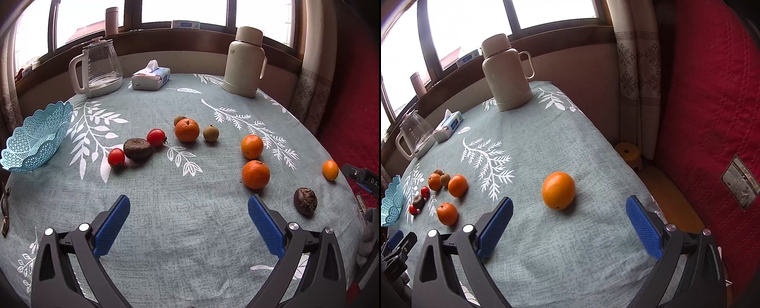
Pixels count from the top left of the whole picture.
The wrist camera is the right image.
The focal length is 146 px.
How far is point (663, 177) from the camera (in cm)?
90.1
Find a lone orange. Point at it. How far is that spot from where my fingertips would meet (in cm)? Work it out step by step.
Where the fingertips would meet: pixel (570, 196), depth ≈ 12.9 cm
Lone orange: pixel (558, 189), depth ≈ 14.5 cm
Ahead = object depth − fingertip depth = 14.5 − 12.9 = 1.6 cm
Right of the fingertips ≈ -1.2 cm
Down from the fingertips ≈ -0.2 cm
Distance = √(ahead² + right² + down²) = √(1.6² + (-1.2)² + (-0.2)²) = 2.0 cm
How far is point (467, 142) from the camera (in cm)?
32.2
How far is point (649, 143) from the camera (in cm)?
88.4
